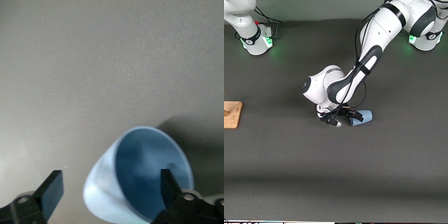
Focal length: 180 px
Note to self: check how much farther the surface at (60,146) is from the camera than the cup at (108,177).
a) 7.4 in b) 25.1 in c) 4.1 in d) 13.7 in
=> a
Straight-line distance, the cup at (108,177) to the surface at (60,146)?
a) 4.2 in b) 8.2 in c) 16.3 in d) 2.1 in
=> b
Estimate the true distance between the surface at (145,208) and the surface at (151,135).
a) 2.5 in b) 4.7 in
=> a
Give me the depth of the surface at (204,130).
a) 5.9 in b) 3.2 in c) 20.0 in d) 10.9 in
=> a
